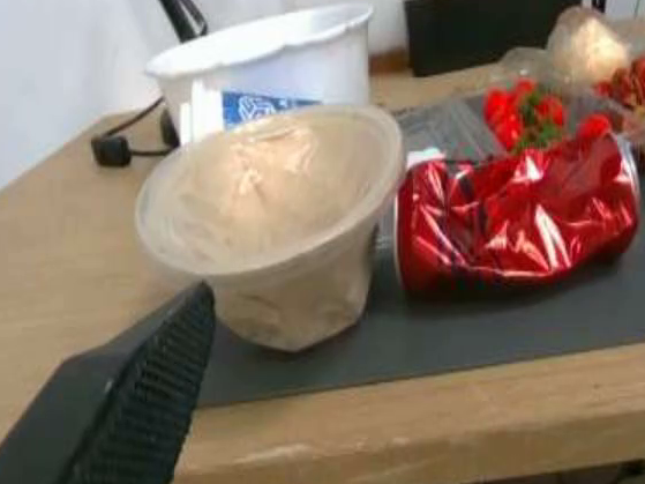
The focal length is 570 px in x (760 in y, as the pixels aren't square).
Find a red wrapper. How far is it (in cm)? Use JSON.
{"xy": [512, 221], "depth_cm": 29.9}
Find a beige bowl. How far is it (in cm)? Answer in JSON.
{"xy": [267, 209], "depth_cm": 37.0}
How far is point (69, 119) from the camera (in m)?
0.866
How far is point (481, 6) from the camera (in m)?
0.708
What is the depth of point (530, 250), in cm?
28.8
